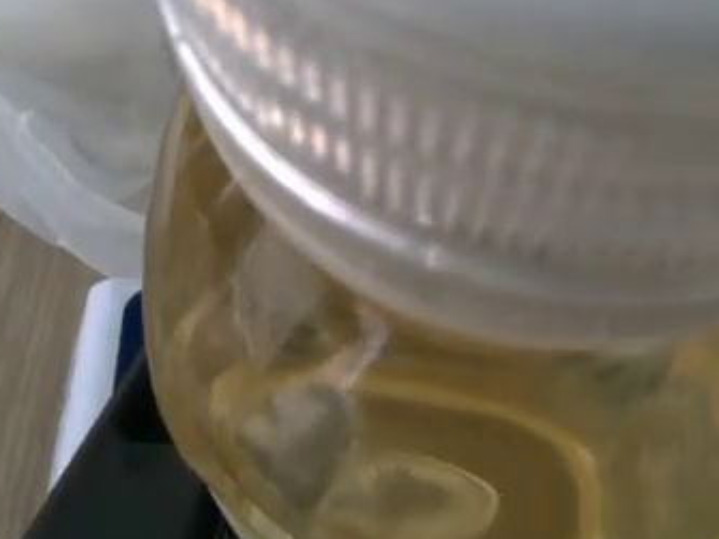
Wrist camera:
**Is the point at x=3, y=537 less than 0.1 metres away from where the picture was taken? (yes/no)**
no

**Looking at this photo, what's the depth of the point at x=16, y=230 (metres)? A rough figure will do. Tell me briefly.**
It's about 0.29 metres away.

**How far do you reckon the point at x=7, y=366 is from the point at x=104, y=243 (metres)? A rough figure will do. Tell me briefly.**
~0.06 metres

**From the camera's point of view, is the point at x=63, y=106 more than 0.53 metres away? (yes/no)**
no

